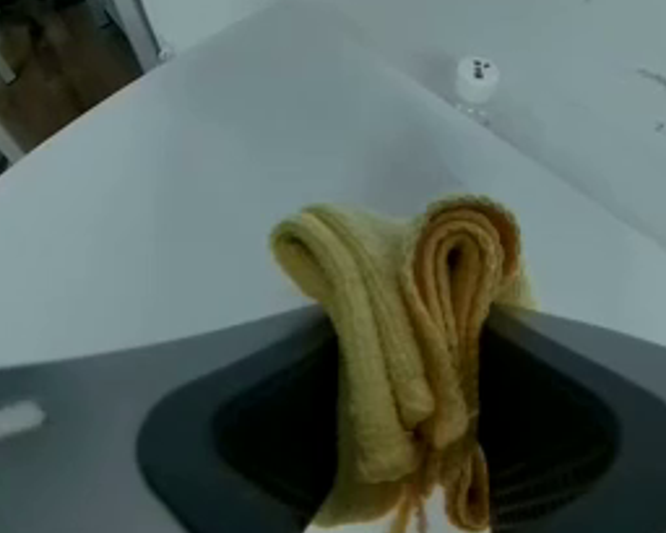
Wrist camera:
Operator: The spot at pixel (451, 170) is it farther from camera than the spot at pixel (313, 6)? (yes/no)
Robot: no
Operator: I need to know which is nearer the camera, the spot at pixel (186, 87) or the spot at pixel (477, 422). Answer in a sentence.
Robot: In the comparison between the spot at pixel (186, 87) and the spot at pixel (477, 422), the closer to the camera is the spot at pixel (477, 422).
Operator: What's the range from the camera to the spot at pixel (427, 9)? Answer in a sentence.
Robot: The camera is separated from the spot at pixel (427, 9) by 10.6 inches.
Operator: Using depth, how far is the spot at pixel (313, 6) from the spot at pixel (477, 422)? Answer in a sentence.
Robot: The actual distance between the spot at pixel (313, 6) and the spot at pixel (477, 422) is close to 17.2 inches.
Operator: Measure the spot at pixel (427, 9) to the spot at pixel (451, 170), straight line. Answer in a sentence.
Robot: The estimated distance from the spot at pixel (451, 170) to the spot at pixel (427, 9) is 8.1 inches.
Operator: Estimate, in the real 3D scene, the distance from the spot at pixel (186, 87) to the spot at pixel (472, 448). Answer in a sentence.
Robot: The distance of the spot at pixel (186, 87) from the spot at pixel (472, 448) is about 7.5 inches.
